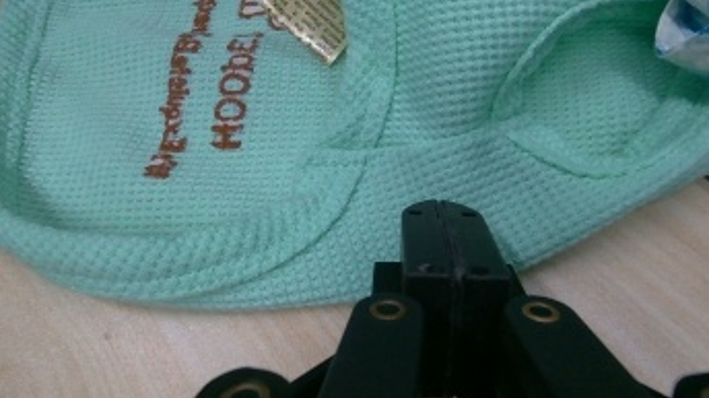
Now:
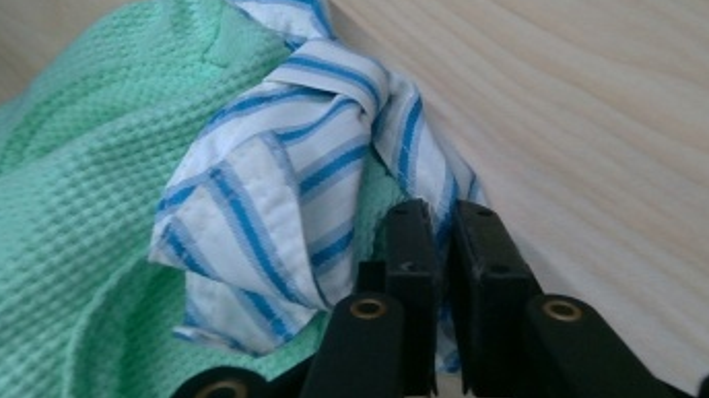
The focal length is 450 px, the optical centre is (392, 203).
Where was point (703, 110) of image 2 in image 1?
out of view
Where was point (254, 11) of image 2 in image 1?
out of view
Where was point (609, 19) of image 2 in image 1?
out of view
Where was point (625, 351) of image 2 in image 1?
on the gripper
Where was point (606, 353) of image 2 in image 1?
on the gripper
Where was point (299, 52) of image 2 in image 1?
out of view
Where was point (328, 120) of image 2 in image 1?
out of view
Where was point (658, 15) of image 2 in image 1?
out of view
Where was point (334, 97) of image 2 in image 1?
out of view
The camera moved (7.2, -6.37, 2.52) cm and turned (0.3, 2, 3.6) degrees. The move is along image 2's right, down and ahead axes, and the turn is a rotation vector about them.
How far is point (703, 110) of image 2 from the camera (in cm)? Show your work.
Same point in image 1: out of view, so can't triangulate
Estimated depth ≈ 13.1 cm
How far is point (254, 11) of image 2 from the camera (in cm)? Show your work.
Same point in image 1: out of view, so can't triangulate
Estimated depth ≈ 12.1 cm
